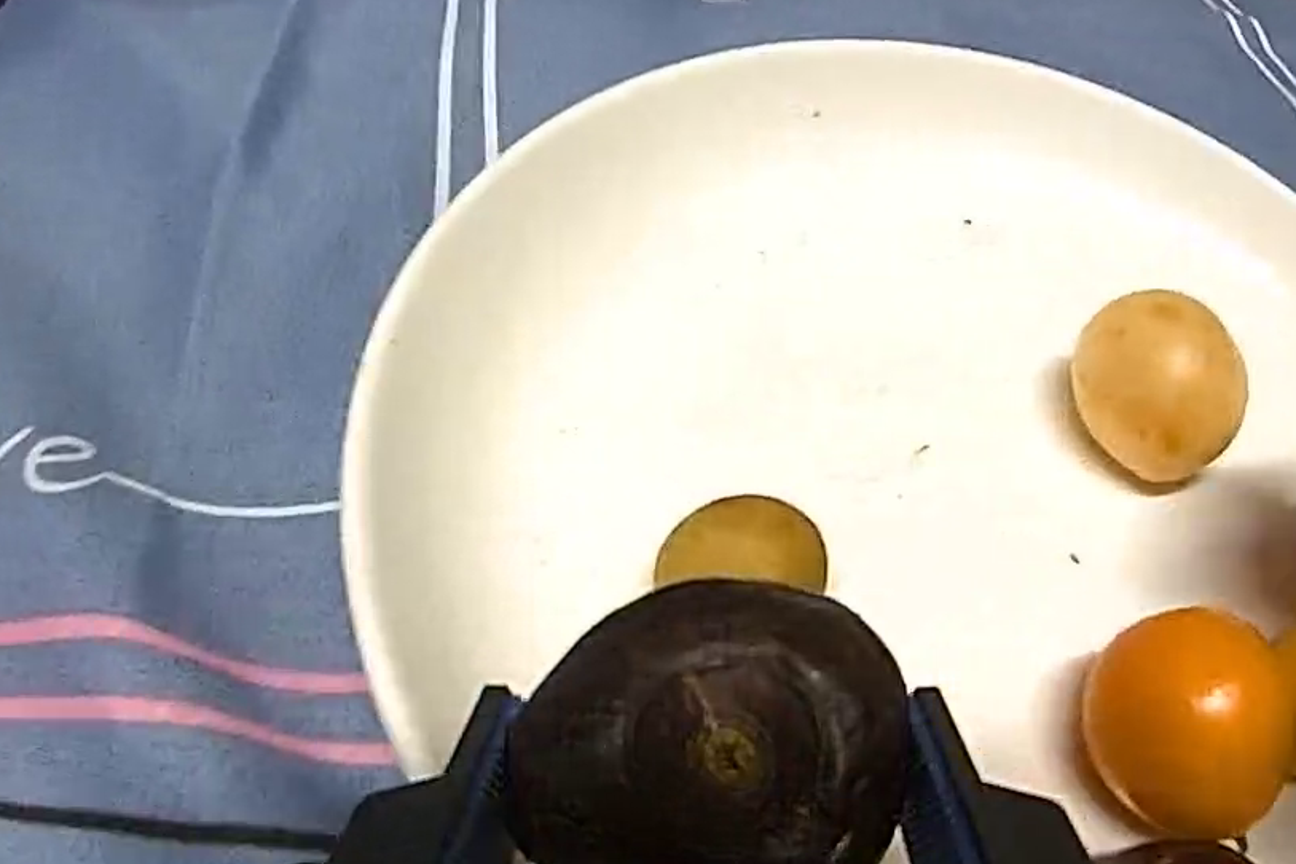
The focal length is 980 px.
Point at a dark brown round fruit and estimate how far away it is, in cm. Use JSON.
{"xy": [708, 780], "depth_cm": 9.9}
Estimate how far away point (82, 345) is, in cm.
18.8
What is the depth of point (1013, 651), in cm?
17.1
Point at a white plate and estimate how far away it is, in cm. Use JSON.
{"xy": [804, 214], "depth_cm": 23.0}
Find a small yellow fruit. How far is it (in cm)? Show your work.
Pixel: (743, 544)
Edges: (664, 539), (824, 545)
Apparent span = sqrt((824 - 664)^2 + (545 - 539)^2) = 160 px
Real span: about 2.6 cm
Distance from the camera = focal length * real span / apparent span = 980 * 2.6 / 160 = 15.9 cm
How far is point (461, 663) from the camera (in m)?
0.140
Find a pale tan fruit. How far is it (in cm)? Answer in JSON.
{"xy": [1162, 384], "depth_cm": 17.8}
